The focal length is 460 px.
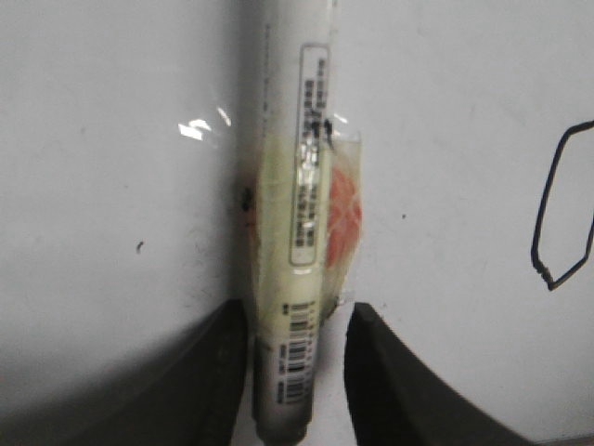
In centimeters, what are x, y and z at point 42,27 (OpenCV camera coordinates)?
(-5.4, -3.7, 9.8)

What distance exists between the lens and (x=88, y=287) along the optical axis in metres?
0.114

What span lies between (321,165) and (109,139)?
0.164 feet

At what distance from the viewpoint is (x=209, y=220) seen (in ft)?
0.387

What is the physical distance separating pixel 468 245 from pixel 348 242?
0.046 metres

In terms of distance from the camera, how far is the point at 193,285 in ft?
0.398

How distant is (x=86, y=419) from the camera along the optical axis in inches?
4.75

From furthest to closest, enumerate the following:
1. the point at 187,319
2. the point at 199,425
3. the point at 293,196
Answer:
1. the point at 187,319
2. the point at 293,196
3. the point at 199,425

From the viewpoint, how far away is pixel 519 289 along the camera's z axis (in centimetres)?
15.4

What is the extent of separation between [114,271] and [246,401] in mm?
53

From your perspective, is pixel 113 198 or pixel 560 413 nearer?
pixel 113 198

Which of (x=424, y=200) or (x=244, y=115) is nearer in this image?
(x=244, y=115)

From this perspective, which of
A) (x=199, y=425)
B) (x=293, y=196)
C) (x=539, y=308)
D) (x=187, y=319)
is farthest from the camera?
(x=539, y=308)

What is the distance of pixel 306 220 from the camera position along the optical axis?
0.324ft

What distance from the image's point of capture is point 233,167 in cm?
11.6

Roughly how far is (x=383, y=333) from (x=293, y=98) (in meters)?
0.053

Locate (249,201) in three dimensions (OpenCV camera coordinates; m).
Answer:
(-0.013, -0.001, 0.119)

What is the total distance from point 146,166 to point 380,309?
0.263 feet

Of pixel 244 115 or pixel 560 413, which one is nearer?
pixel 244 115

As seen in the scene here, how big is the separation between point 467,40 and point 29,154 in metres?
0.114

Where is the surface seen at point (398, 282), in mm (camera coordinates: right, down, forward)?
(31, 24, 140)

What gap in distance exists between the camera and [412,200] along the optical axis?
13.4 cm

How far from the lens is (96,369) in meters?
0.119
